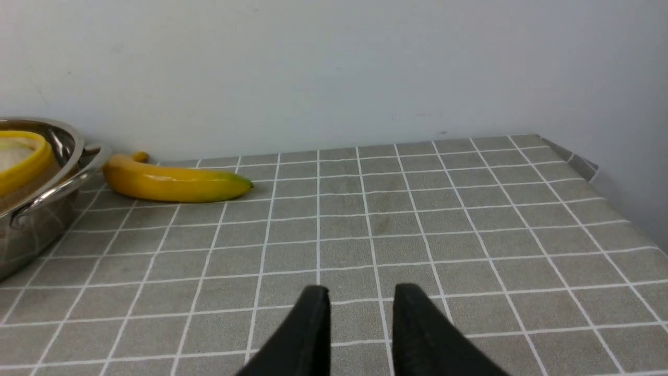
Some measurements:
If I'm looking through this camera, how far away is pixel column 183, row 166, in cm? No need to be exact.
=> About 59 centimeters.
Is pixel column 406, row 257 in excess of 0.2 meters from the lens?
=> Yes.
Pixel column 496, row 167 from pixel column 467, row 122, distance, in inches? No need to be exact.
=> About 4 inches.
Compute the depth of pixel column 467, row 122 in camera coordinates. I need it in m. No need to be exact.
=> About 0.60 meters.
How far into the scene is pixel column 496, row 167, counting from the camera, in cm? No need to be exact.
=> About 53 centimeters.
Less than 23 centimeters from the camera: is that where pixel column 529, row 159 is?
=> No.
